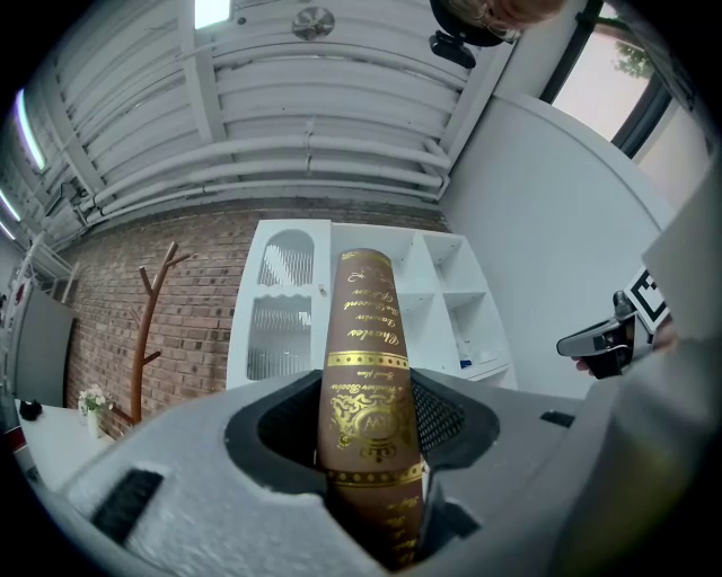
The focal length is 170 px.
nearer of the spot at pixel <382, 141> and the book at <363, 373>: the book at <363, 373>
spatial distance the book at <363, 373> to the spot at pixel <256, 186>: 56.9in
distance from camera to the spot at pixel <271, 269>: 21.0in
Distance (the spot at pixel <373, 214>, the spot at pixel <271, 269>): 37.7in
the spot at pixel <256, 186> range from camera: 40.1in
